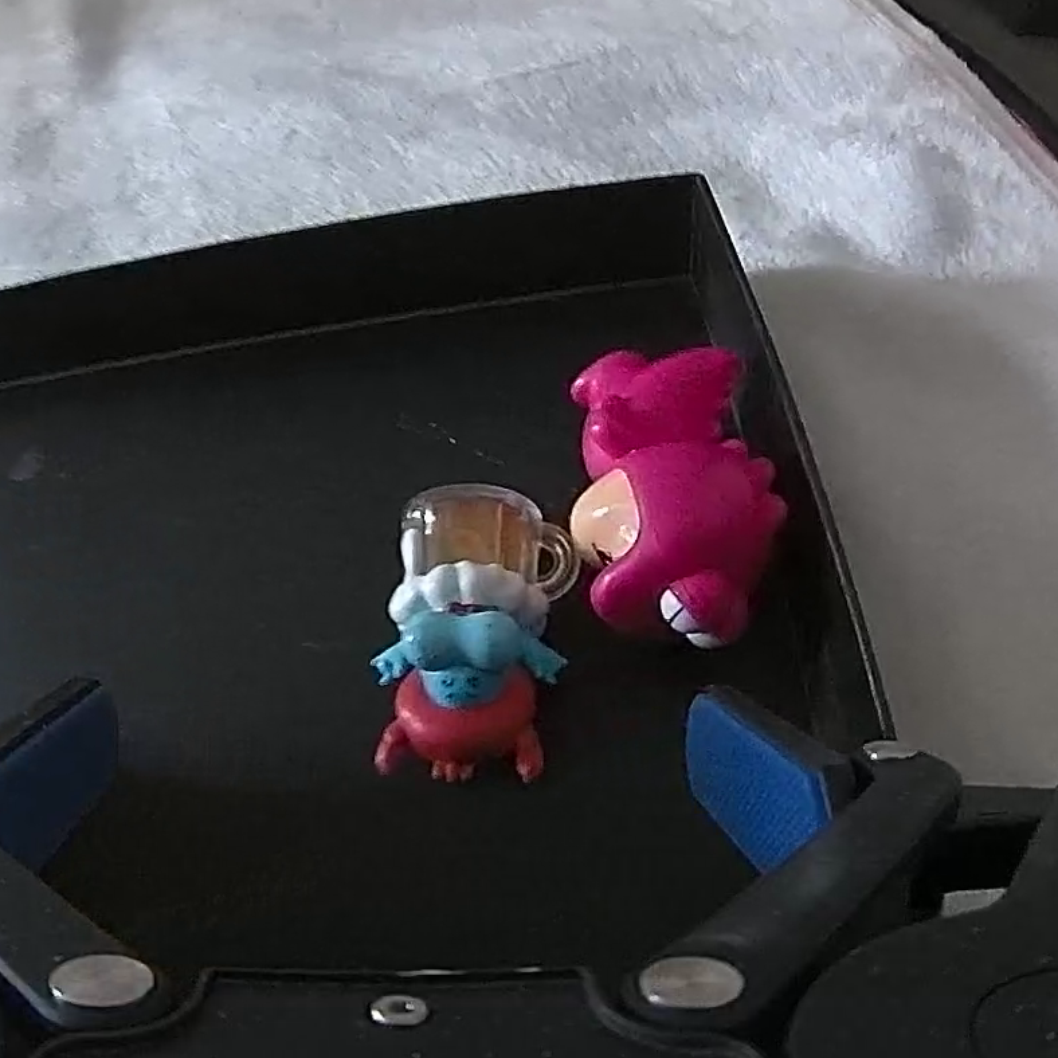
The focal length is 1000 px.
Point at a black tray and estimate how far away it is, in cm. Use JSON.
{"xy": [152, 473], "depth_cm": 23.8}
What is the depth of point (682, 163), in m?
0.285
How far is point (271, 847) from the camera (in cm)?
17.5
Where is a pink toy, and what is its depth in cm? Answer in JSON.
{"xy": [681, 516], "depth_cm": 17.0}
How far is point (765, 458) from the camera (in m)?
0.176
